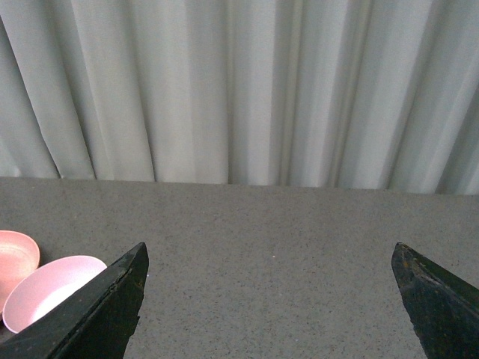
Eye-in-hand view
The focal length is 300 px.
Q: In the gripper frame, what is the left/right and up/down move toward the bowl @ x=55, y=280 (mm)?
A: left 270; down 260
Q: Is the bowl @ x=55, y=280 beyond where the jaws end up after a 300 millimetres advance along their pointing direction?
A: No.
